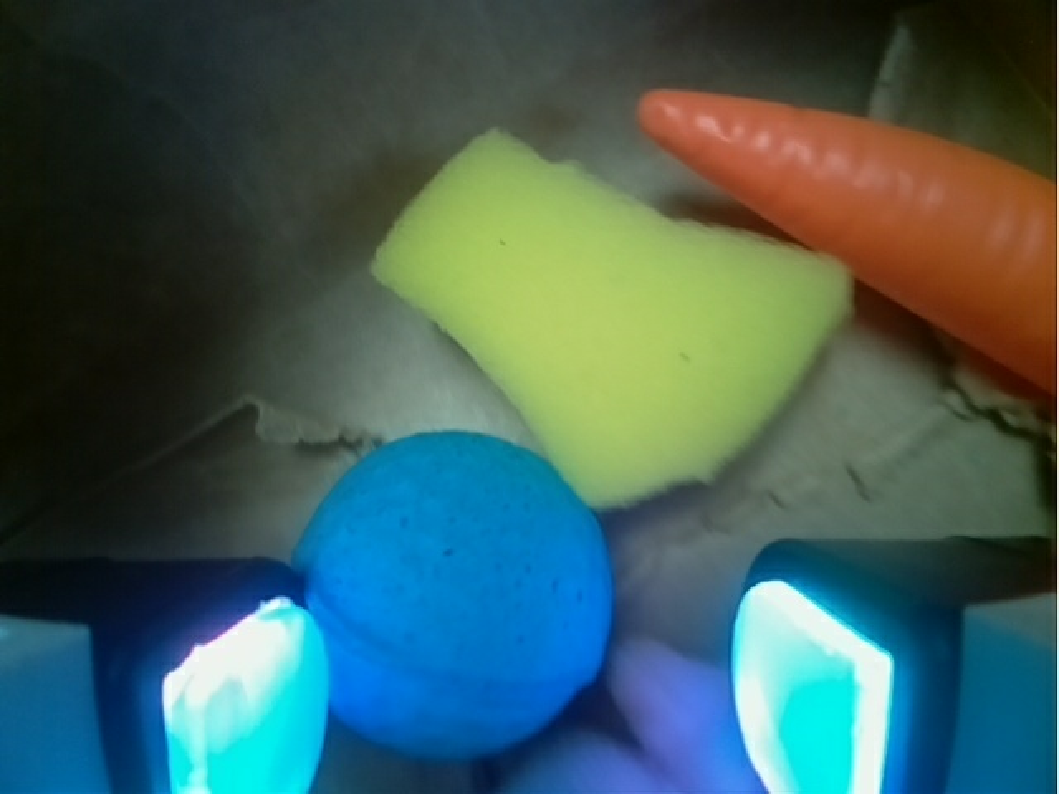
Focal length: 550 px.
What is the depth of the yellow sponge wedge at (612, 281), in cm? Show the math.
Physical span ≈ 5.6 cm
Endpoints: (471, 140), (760, 429)
Apparent span = √((760 - 471)² + (429 - 140)²) = 409 px
Distance from the camera = focal length · physical span / apparent span = 550 · 5.6 / 409 = 7.5 cm
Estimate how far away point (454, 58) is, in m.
0.091
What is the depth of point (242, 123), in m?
0.084
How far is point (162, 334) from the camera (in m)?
0.096
